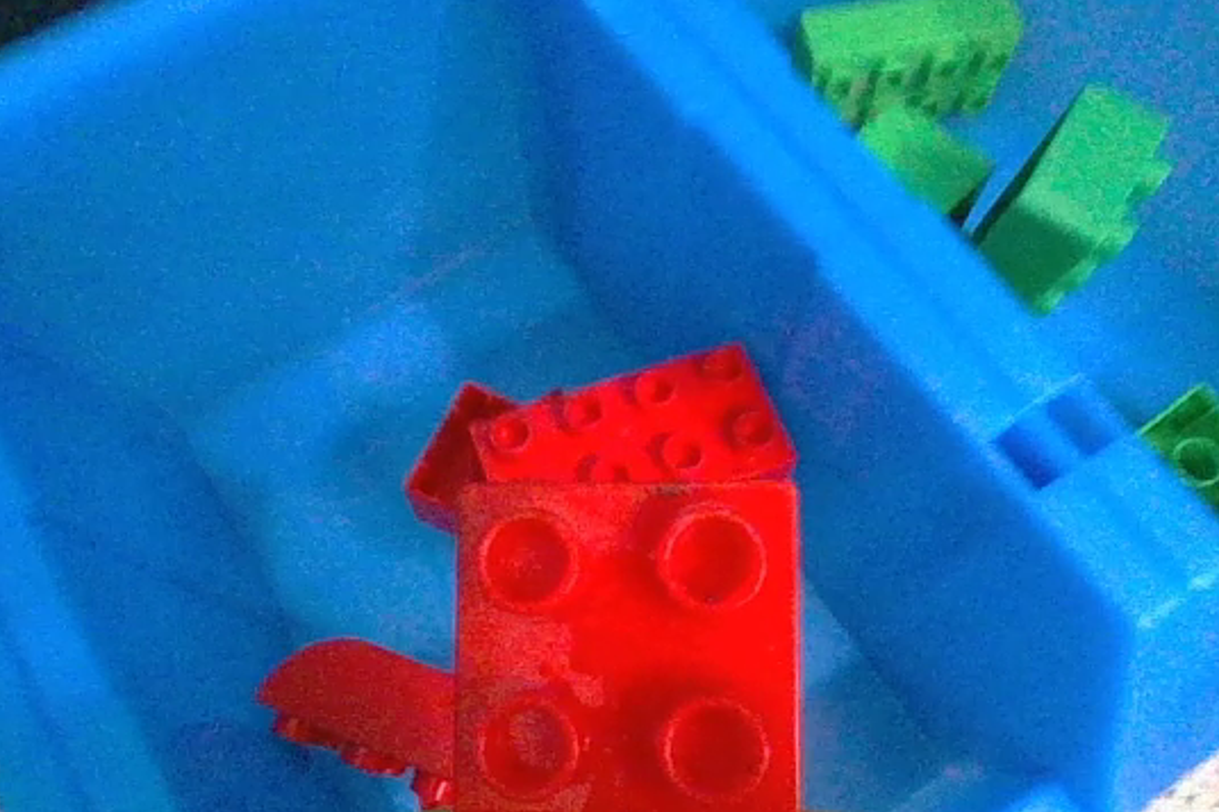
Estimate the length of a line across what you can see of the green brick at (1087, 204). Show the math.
Real size ≈ 2.7 cm
Edge pixels: (1031, 159), (1132, 240)
Size in the image = √((1132 − 1031)² + (240 − 159)²) = 129 px
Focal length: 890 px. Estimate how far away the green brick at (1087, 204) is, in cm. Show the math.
Distance = focal length × real size ÷ size in the image = 890 × 2.7 ÷ 129 = 18.6 cm
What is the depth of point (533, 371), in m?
0.265
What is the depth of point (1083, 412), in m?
0.139
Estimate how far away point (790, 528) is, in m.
0.077
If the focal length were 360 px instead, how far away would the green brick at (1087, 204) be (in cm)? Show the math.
Distance = focal length × real size ÷ size in the image = 360 × 2.7 ÷ 129 = 7.5 cm
